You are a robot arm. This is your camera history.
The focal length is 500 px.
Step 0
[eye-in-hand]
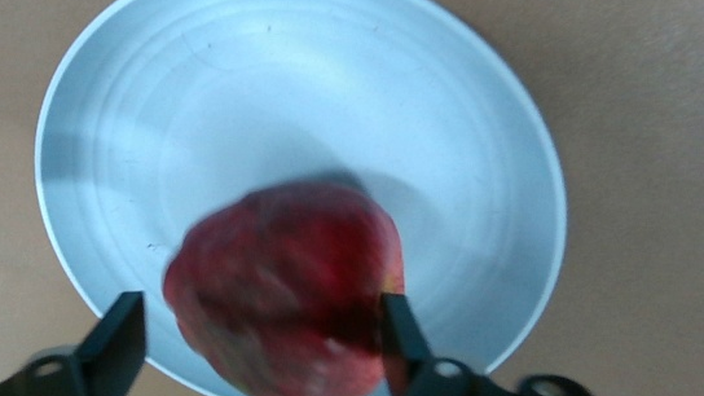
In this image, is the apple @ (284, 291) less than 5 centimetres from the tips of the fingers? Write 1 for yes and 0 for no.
1

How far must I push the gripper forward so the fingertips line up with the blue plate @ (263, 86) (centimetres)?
3.5 centimetres

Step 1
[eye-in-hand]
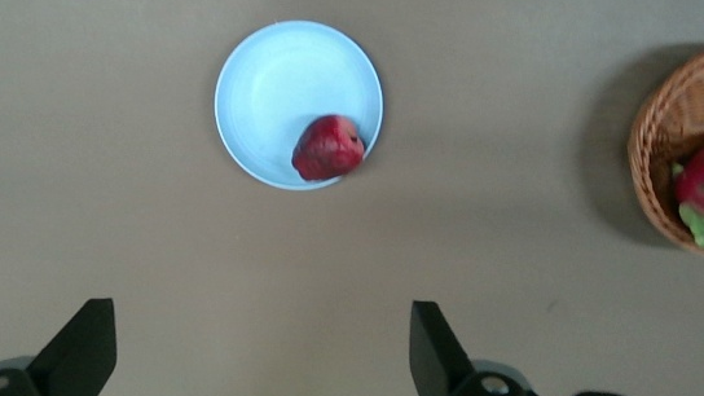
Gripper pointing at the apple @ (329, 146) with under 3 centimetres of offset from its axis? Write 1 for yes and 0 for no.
0

